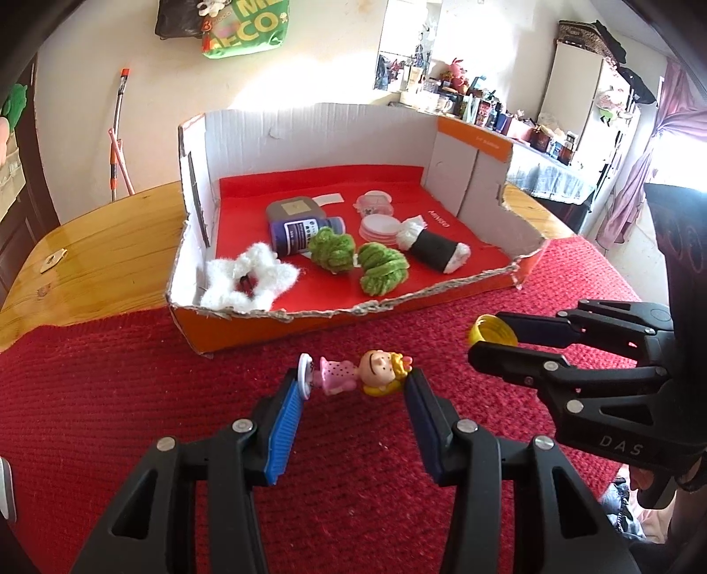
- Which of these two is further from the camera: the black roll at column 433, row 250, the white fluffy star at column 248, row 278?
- The black roll.
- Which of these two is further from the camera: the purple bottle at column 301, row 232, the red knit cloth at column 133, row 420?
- The purple bottle.
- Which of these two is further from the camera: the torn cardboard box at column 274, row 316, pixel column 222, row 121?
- Pixel column 222, row 121.
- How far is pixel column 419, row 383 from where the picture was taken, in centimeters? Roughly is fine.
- Roughly 10 centimeters.
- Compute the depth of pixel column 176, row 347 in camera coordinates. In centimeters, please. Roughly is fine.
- Roughly 15 centimeters.
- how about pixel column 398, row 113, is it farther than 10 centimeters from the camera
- Yes.
